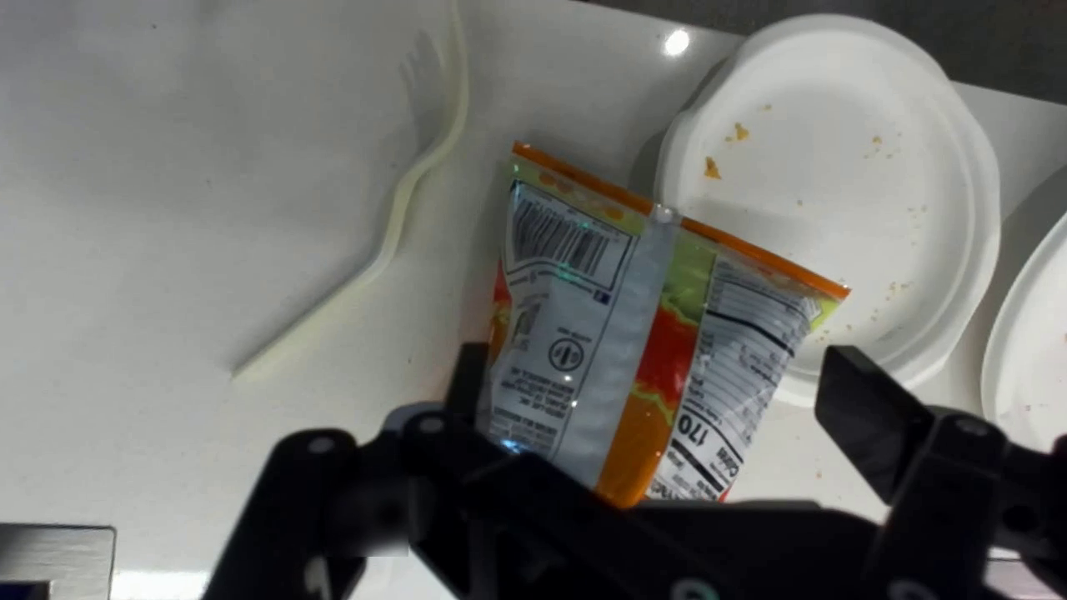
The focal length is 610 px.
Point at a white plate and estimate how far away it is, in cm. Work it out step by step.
Pixel: (857, 188)
Opposite edges: (746, 42), (941, 366)
Apparent span = sqrt((941 - 746)^2 + (366 - 42)^2) = 378 px
Physical span ≈ 14.8 cm
Distance = focal length * physical span / apparent span = 610 * 14.8 / 378 = 23.9 cm
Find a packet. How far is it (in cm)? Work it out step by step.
Pixel: (657, 315)
Opposite edges: (494, 289), (764, 411)
Apparent span = sqrt((764 - 494)^2 + (411 - 289)^2) = 296 px
Physical span ≈ 9.3 cm
Distance = focal length * physical span / apparent span = 610 * 9.3 / 296 = 19.2 cm
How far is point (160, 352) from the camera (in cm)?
20.1
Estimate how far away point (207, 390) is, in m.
0.204
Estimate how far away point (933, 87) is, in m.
0.242
